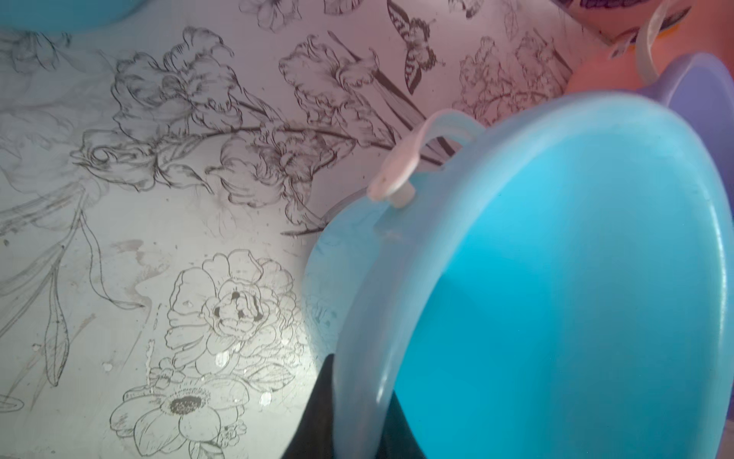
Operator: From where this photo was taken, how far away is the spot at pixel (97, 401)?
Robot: Around 0.197 metres.
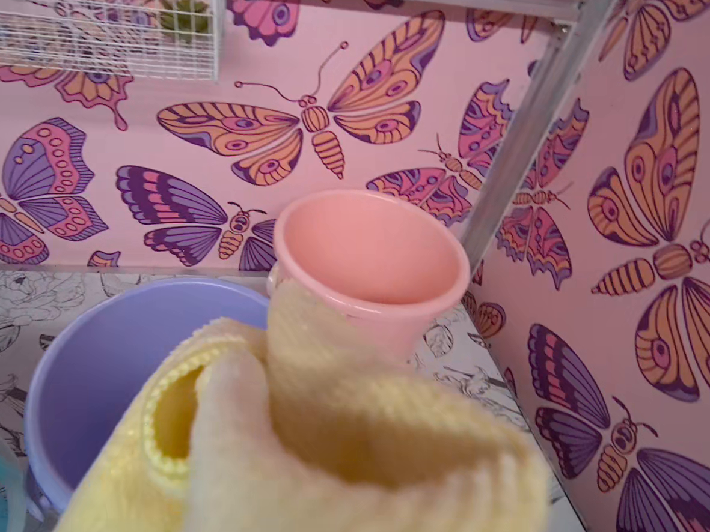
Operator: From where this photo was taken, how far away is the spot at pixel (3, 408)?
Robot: Around 0.392 metres.
